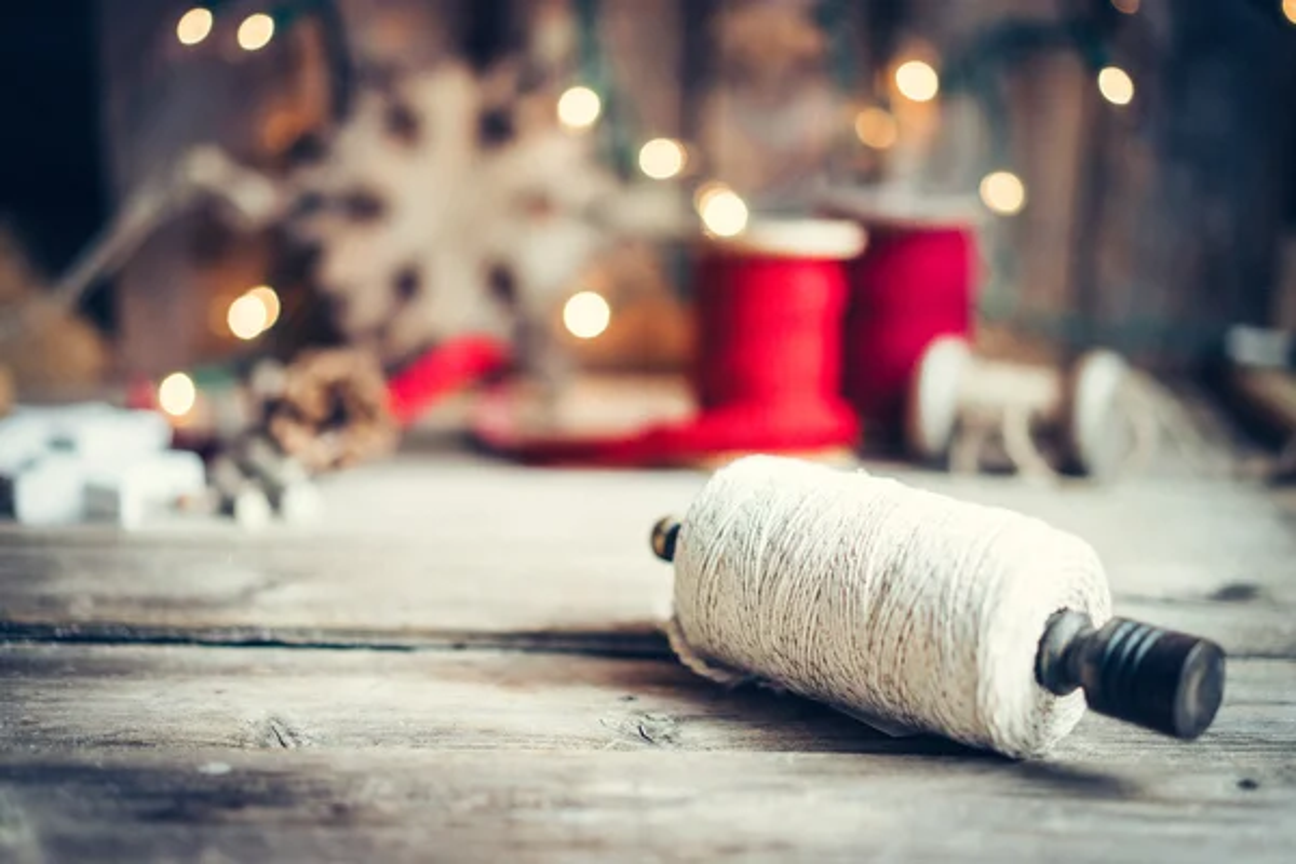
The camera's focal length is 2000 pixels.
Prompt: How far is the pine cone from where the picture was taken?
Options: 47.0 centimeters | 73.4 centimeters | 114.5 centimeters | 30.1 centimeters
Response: 73.4 centimeters

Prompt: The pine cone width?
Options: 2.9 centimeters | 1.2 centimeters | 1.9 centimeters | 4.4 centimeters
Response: 4.4 centimeters

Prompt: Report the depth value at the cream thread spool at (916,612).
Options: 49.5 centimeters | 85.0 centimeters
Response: 49.5 centimeters

